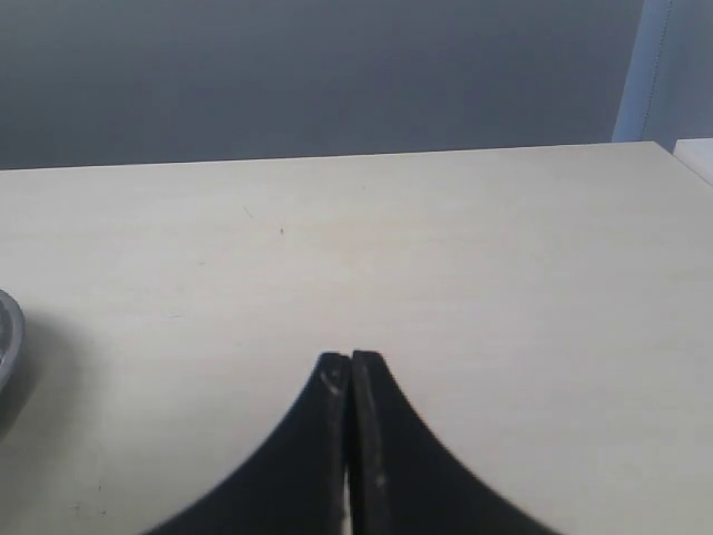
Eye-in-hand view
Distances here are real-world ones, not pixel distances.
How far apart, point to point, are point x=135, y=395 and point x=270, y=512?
30.7 centimeters

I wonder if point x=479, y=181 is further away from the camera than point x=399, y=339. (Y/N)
Y

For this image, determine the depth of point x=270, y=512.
6.2 centimeters

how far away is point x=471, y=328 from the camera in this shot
37.5 centimeters

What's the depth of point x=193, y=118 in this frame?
87.6 centimeters

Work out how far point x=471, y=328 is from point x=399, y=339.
5.1 centimeters

